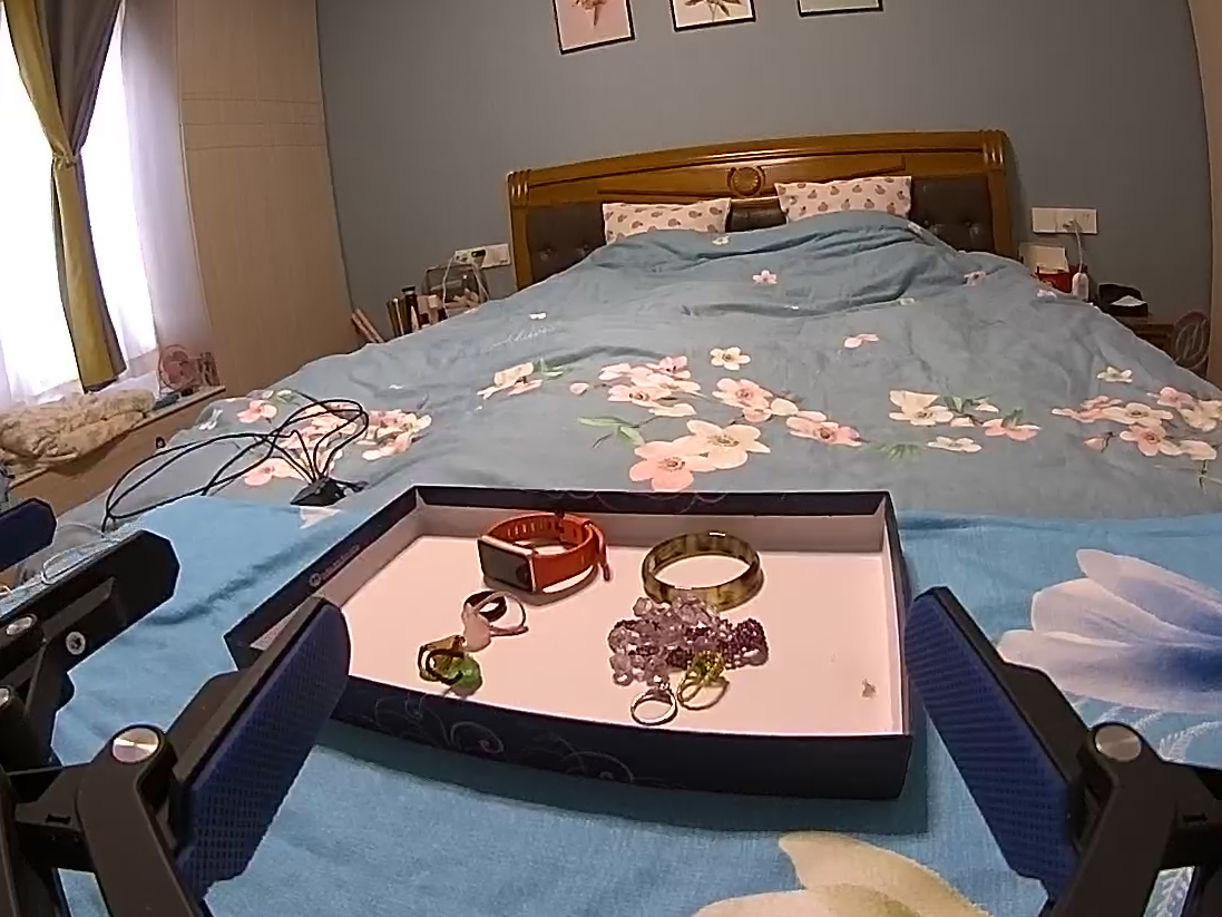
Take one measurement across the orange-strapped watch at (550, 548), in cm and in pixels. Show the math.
Physical span ≈ 7.0 cm
Endpoints: (480, 563), (604, 538)
Apparent span = sqrt((604 - 480)^2 + (563 - 538)^2) = 126 px
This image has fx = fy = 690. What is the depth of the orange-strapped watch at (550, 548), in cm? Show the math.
Depth = focal length * physical span / apparent span = 690 * 7.0 / 126 = 38.3 cm
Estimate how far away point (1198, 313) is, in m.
1.847
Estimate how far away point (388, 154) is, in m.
2.698
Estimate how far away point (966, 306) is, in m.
1.298
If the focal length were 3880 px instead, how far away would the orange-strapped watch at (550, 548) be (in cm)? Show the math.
Depth = focal length * physical span / apparent span = 3880 * 7.0 / 126 = 215.6 cm
